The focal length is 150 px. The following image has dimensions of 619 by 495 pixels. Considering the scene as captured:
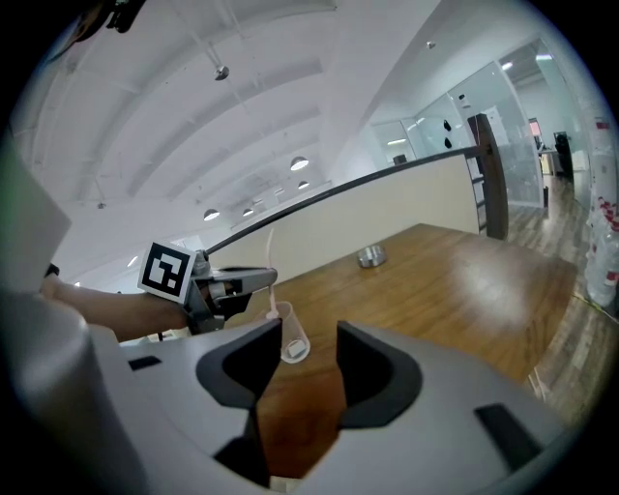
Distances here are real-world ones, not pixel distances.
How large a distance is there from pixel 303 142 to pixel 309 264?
4.951 meters

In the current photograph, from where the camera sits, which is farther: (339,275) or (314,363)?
(339,275)

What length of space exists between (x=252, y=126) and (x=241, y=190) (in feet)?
8.812

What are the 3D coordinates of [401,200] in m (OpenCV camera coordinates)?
(0.403, -0.209, 0.571)

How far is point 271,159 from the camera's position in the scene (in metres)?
4.290

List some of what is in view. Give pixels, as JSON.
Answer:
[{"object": "clear cup", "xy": [289, 341]}]

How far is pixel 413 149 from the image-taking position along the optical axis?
2.727 meters

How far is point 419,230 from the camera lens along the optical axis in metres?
0.517

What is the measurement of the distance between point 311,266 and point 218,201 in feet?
19.437

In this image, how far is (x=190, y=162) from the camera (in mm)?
2826

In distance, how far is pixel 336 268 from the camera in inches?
21.59

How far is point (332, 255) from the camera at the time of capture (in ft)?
2.032

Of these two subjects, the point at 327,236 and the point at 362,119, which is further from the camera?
the point at 362,119

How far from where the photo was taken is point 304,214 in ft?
1.928

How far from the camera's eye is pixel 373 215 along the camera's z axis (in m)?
0.585

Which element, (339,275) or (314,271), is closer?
(339,275)

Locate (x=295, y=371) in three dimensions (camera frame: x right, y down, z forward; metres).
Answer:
(-0.027, 0.221, 0.213)

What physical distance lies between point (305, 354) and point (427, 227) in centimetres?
62.7
